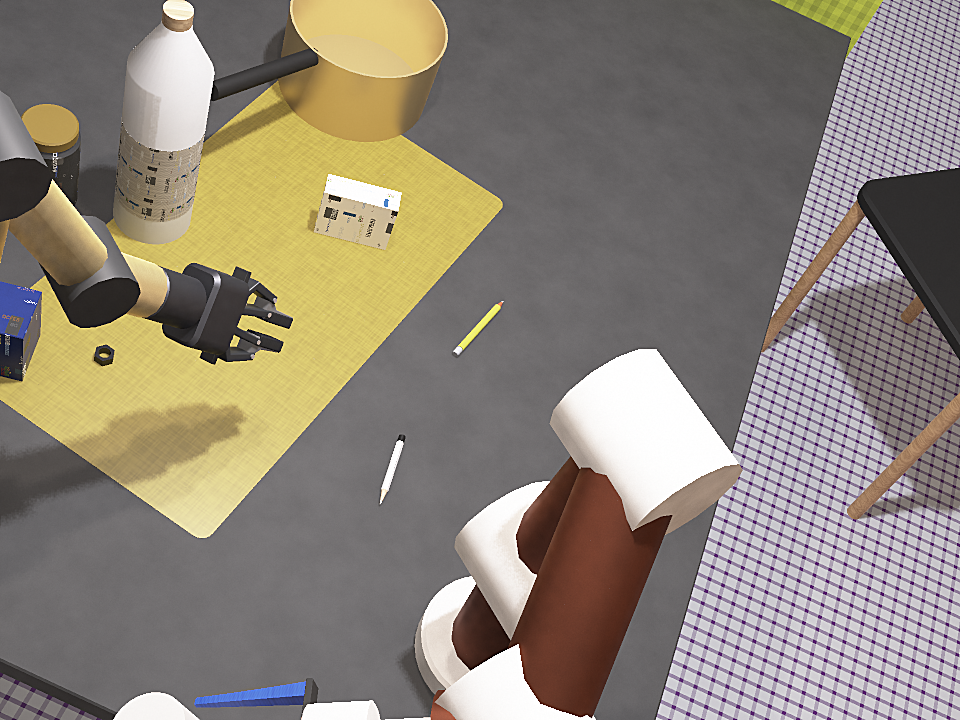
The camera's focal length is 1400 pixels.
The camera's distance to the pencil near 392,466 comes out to 1.50 m.
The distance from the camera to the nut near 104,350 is 1.49 m.
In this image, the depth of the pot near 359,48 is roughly 1.87 m.
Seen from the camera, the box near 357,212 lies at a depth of 1.63 m.
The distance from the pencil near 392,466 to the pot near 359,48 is 0.65 m.
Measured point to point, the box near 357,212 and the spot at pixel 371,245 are 0.06 m apart.
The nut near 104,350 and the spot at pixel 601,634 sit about 0.68 m from each other.
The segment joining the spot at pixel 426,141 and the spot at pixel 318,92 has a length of 0.16 m.
